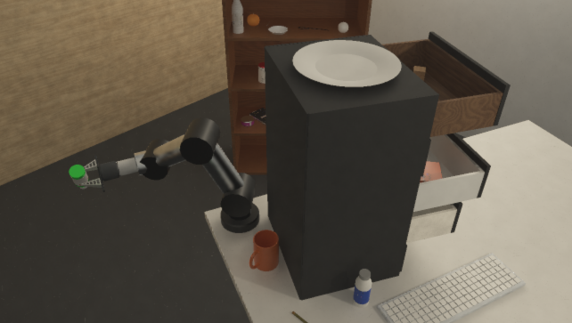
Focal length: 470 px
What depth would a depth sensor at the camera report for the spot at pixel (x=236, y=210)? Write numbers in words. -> five feet
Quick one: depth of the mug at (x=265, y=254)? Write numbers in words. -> four feet
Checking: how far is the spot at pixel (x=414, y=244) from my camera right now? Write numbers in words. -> five feet
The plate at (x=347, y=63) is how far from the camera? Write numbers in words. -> four feet
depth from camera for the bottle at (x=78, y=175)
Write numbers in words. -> five feet
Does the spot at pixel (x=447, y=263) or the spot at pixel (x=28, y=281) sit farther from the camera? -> the spot at pixel (x=28, y=281)
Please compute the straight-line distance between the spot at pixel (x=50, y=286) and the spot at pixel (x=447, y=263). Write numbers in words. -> six feet
